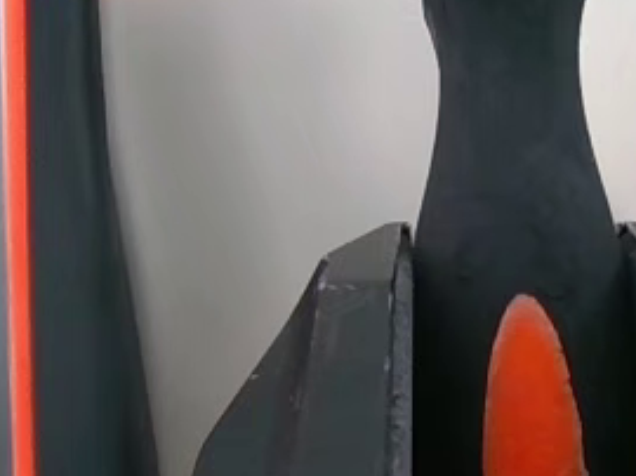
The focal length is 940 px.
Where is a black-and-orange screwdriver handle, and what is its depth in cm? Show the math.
Position in the image: (81, 418)
Edges: (11, 305), (131, 302)
Size in the image = sqrt((131 - 11)^2 + (305 - 302)^2) = 120 px
Actual size: about 1.3 cm
Depth = focal length * actual size / size in the image = 940 * 1.3 / 120 = 10.2 cm
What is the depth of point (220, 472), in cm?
6.2
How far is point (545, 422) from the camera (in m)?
0.077
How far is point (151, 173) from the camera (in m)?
0.122
